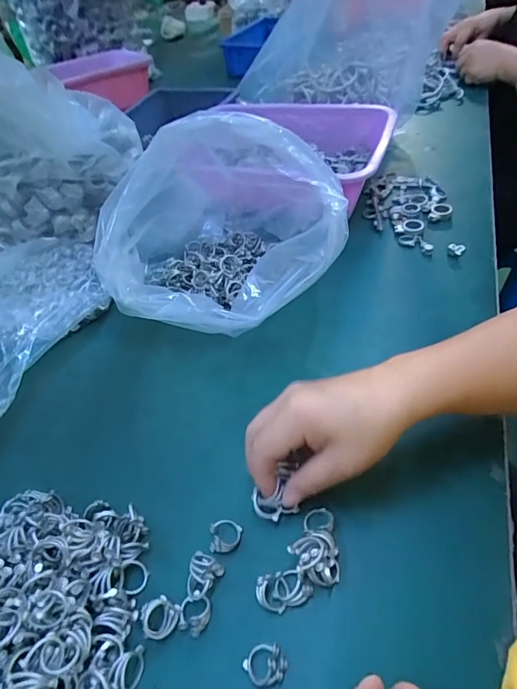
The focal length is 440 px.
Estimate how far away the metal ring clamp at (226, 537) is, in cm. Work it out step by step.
Endpoints: (225, 519), (225, 554)
Real size ≈ 2.5 cm
Size in pixels = 554 − 519 = 35 px
Distance = focal length × real size / size in pixels = 440 × 2.5 / 35 = 31.4 cm
